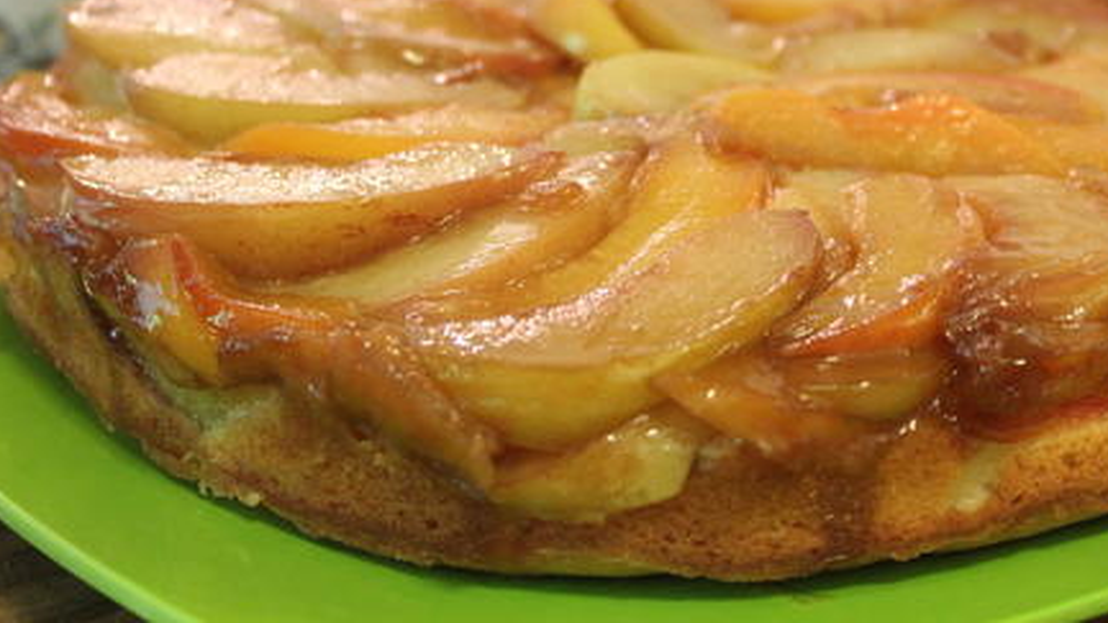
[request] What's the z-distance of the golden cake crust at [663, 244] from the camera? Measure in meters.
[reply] around 0.470 meters
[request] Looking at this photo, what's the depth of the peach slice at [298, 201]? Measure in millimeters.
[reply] around 472 millimeters
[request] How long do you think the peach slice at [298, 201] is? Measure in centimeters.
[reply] around 8.4 centimeters
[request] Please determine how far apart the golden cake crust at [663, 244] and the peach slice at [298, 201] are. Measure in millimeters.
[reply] around 64 millimeters
